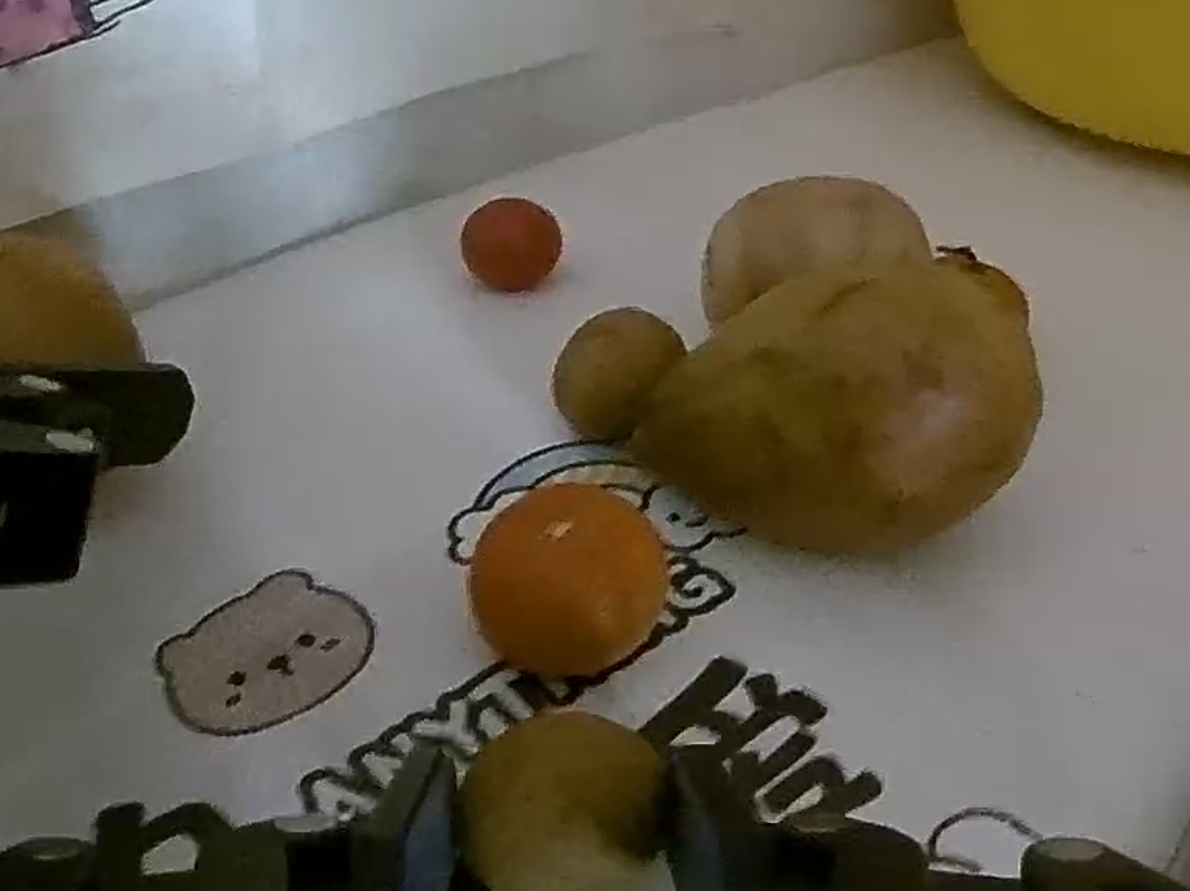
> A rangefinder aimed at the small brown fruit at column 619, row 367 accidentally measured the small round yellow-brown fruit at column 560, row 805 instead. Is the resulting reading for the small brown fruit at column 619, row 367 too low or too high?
too low
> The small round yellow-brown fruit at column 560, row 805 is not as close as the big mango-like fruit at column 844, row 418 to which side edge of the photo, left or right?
right
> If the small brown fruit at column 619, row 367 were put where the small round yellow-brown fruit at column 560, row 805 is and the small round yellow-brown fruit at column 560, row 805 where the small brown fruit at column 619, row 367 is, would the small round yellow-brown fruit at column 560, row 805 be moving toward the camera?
no
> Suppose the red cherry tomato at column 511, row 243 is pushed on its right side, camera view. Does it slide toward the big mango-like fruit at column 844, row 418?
no
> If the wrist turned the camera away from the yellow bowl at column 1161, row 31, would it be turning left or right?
left
